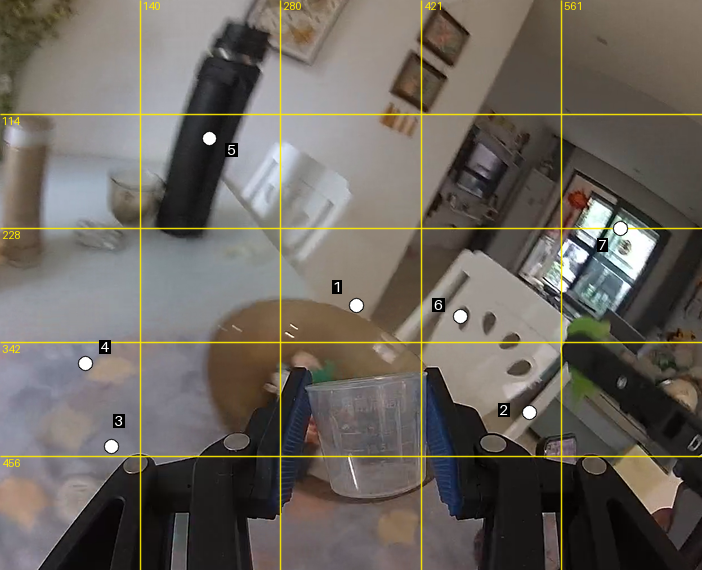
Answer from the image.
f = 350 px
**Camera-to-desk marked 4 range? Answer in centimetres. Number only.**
27.4

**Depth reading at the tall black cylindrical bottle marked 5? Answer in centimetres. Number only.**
48.7

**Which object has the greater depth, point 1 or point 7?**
point 7

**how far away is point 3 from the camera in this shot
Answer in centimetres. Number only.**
22.4

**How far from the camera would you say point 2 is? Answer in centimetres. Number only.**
60.3

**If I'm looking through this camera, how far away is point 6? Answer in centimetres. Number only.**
76.1

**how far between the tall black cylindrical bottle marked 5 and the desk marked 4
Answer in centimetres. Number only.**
38.3

